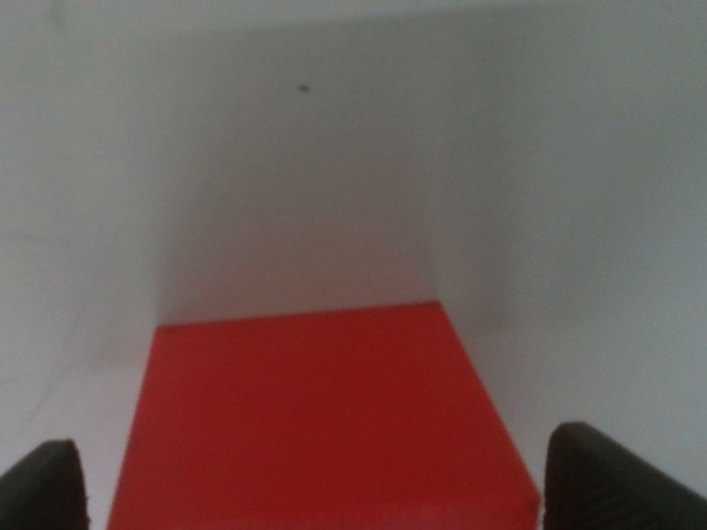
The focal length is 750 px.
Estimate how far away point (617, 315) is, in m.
0.138
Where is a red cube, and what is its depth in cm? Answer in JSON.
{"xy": [324, 480], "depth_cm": 9.3}
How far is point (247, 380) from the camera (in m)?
0.114
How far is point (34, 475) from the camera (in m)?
0.103
